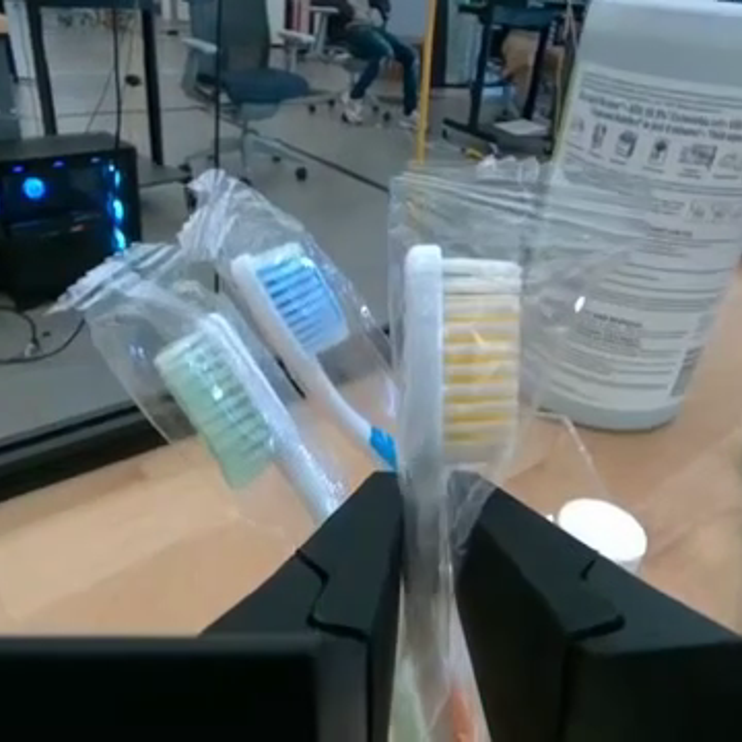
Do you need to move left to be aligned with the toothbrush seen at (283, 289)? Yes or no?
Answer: yes
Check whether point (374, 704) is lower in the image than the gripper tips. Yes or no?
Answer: yes
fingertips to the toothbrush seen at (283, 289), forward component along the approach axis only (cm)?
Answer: 4.0 cm
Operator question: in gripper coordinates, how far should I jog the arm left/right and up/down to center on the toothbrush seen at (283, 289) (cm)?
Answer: 2.6 cm to the left, 2.5 cm up
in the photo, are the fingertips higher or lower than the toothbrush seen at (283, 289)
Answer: lower
